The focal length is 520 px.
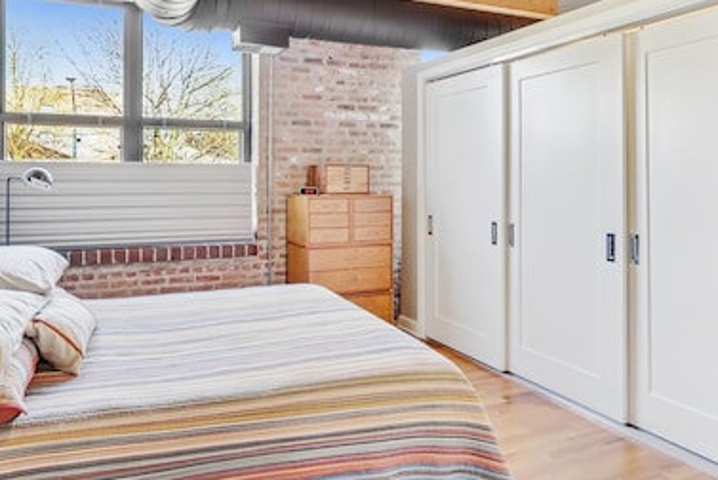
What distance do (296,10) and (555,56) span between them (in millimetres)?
1614

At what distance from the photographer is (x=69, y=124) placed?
352 centimetres

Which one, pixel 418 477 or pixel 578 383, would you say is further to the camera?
pixel 578 383

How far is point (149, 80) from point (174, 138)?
48cm

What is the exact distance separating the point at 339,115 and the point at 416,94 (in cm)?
70

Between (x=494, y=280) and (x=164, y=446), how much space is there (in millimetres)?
2777

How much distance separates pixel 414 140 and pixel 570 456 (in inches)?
97.8

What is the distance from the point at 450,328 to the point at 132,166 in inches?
105

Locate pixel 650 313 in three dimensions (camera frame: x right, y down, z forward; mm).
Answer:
(1381, 352, 2903)

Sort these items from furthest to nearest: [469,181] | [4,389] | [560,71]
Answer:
[469,181] > [560,71] > [4,389]

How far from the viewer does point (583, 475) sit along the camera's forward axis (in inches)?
98.7

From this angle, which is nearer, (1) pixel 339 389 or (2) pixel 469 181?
(1) pixel 339 389

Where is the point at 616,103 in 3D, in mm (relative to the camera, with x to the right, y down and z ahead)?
(1264, -703, 2941)

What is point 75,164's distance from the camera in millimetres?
3410

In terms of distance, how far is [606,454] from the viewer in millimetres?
2703

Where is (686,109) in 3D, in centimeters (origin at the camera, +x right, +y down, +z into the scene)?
(144, -60, 269)

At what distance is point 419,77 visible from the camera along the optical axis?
4.16 m

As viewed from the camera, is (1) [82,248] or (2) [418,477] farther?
(1) [82,248]

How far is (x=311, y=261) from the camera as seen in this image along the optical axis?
159 inches

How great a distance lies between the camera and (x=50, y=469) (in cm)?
116

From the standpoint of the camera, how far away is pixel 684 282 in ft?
9.06

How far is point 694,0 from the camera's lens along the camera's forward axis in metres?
2.55

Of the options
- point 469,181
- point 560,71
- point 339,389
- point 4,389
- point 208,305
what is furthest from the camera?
point 469,181
